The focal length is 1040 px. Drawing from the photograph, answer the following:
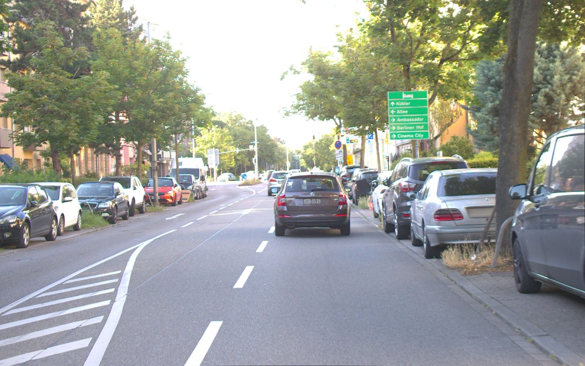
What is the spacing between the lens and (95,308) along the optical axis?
38.6ft

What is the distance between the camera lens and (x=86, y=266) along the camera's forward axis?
1783 cm

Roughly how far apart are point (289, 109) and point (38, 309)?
195ft

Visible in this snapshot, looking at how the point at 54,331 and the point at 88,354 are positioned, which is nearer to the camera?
the point at 88,354

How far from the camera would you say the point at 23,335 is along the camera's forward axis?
10.0 m

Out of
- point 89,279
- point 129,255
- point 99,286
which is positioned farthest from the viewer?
point 129,255

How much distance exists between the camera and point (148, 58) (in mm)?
45552

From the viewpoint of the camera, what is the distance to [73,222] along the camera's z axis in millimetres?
29322

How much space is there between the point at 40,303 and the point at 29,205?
39.0 feet

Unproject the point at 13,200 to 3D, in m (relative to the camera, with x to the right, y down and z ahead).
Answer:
(-6.85, 0.52, 25.79)

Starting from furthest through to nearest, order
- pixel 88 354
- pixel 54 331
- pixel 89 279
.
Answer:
pixel 89 279 > pixel 54 331 > pixel 88 354

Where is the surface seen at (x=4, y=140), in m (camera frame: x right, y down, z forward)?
(-16.63, -2.25, 60.67)

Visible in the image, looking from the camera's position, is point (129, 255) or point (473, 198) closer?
point (473, 198)

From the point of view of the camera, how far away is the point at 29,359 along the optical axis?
335 inches

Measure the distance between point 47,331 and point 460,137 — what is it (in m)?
64.6

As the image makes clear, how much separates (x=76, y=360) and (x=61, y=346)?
0.84 metres

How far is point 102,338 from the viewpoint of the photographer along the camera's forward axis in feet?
31.0

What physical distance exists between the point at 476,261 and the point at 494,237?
0.86 m

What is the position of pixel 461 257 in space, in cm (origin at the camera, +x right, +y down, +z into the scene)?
(248, 113, 1513)

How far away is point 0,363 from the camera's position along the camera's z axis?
8.53 m

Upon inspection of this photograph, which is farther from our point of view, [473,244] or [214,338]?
[473,244]

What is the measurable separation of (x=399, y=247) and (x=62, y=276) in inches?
262

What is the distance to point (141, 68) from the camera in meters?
46.0
